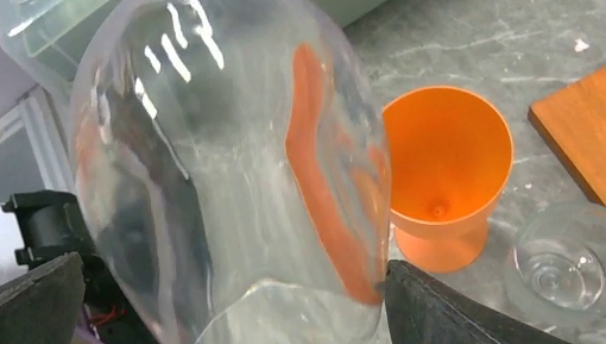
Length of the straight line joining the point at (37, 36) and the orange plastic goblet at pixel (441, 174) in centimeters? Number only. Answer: 31.9
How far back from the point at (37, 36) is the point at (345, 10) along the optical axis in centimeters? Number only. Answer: 12.6
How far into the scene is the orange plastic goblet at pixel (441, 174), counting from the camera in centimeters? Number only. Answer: 38.1
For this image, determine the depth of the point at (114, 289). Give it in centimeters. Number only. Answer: 46.4
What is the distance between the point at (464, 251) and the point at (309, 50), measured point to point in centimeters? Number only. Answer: 36.3
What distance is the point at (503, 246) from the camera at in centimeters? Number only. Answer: 43.3
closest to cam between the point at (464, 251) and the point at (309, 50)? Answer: point at (309, 50)
